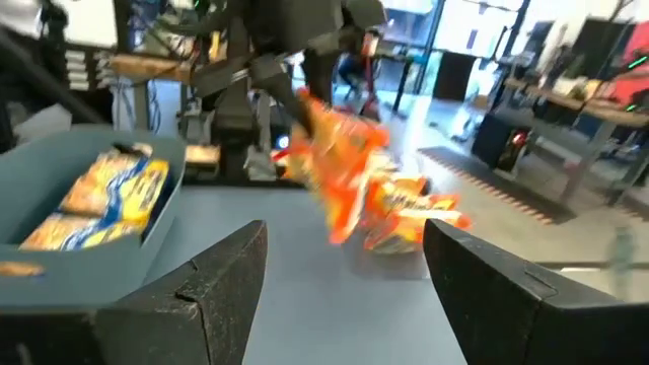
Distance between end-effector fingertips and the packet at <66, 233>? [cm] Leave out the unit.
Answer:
38.6
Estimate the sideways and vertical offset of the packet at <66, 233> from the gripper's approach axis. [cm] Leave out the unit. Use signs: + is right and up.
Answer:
[-29.2, -12.5]
